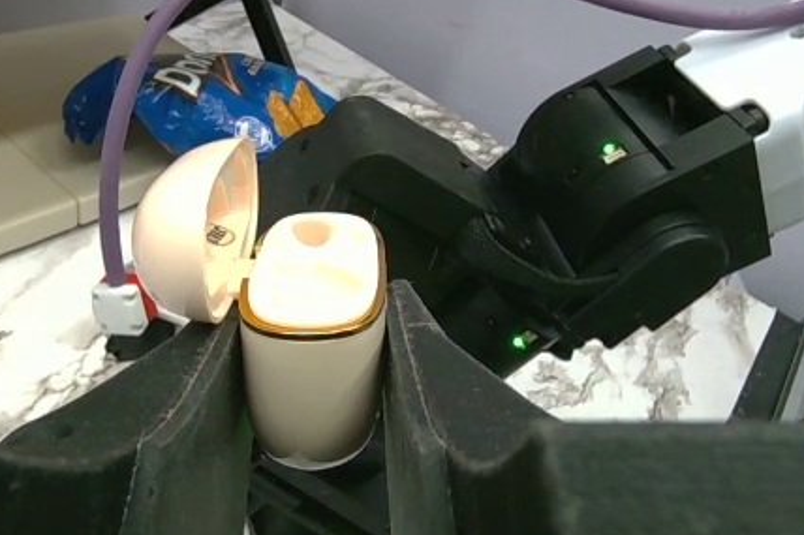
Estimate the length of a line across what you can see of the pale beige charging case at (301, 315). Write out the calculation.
Actual span ≈ 4.9 cm
Edges: (184, 156), (375, 414)
Span in the image = √((375 − 184)² + (414 − 156)²) = 321 px
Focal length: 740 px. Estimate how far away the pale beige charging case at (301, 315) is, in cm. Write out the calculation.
Depth = focal length × actual span / span in the image = 740 × 4.9 / 321 = 11.3 cm
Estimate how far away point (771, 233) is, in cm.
24.8
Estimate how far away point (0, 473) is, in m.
0.04
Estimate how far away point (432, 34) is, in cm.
89.7
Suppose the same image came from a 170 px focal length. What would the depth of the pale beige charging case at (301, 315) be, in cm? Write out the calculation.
Depth = focal length × actual span / span in the image = 170 × 4.9 / 321 = 2.6 cm
